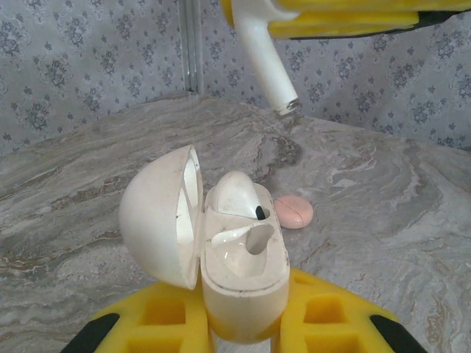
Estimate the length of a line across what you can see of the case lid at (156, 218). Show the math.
Physical size ≈ 2.0 cm
Endpoints: (119, 219), (201, 217)
Apparent size = √((201 − 119)² + (219 − 217)²) = 82 px
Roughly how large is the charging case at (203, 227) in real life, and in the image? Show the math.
Physical size ≈ 4.5 cm
Endpoints: (140, 171), (286, 302)
Apparent size = √((286 − 140)² + (302 − 171)²) = 196 px
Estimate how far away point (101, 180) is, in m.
0.412
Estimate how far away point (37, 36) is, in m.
0.487
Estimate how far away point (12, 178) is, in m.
0.412
